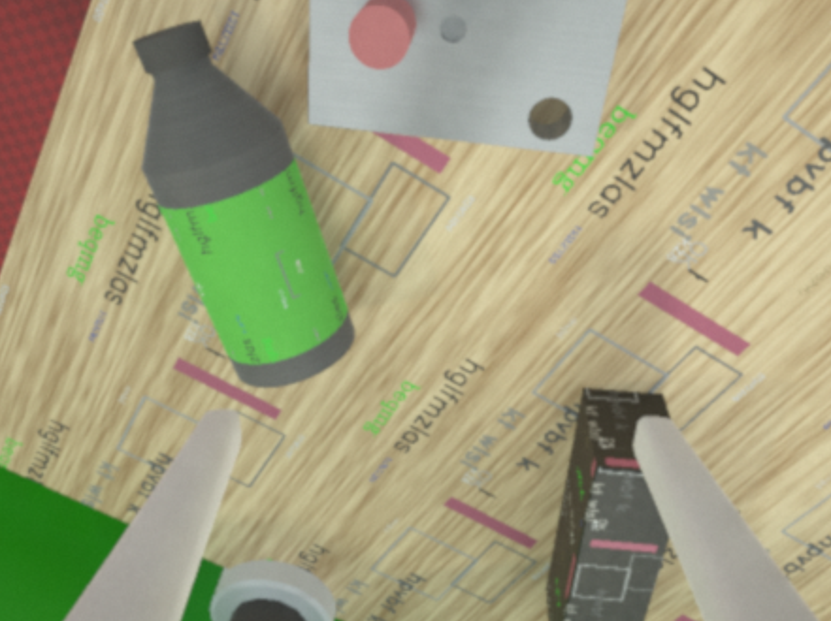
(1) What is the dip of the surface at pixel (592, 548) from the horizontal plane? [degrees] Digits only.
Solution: 0
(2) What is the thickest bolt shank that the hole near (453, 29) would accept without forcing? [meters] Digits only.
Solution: 0.011
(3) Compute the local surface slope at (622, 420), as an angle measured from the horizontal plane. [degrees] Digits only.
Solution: 90
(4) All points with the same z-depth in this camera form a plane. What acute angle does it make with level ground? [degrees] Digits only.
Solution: 32
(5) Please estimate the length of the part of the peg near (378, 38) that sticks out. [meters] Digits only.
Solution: 0.029
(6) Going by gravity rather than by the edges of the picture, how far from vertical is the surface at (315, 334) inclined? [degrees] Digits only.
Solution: 45
